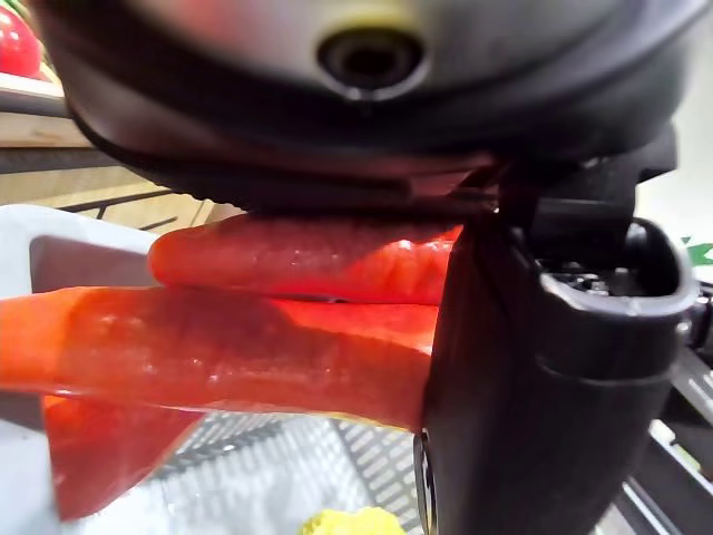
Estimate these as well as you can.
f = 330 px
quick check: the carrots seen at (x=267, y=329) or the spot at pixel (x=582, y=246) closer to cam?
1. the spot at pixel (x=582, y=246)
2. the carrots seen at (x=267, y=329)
1
